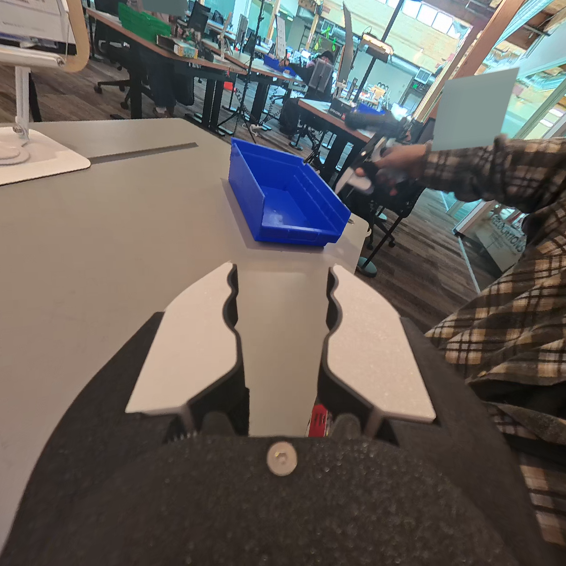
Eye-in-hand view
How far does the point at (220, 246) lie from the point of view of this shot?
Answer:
~0.48 m
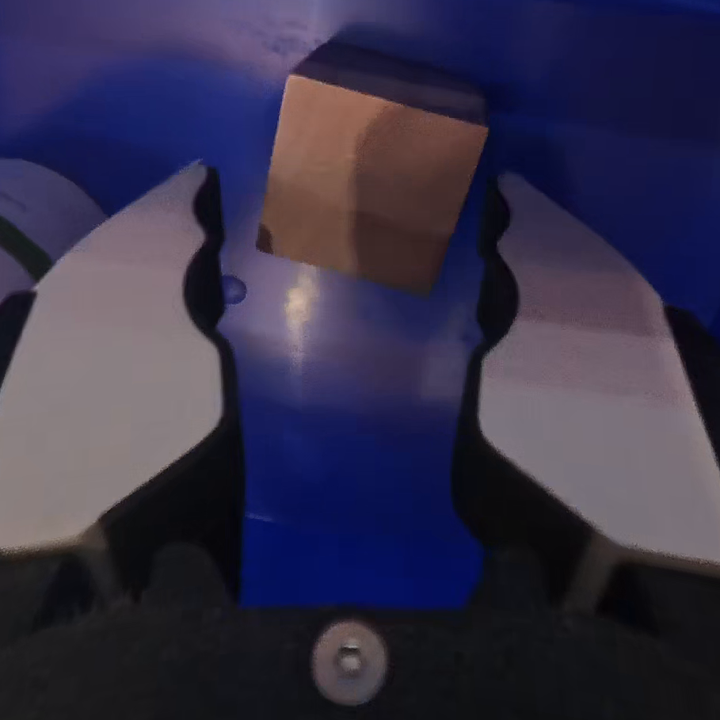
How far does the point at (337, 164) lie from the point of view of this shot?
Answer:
~0.12 m
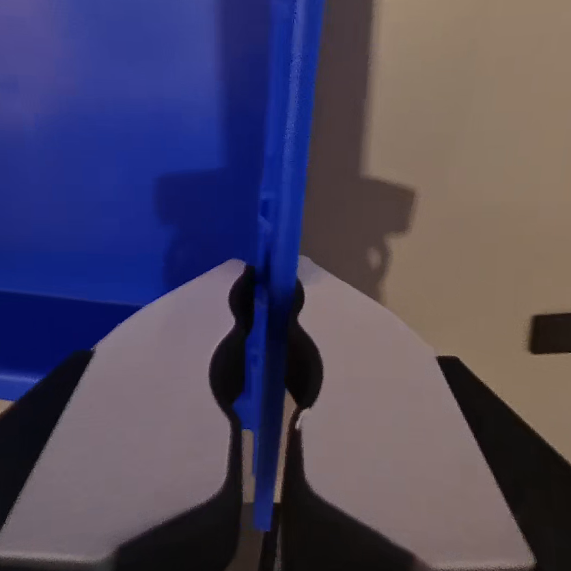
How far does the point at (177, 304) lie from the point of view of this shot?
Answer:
~0.11 m
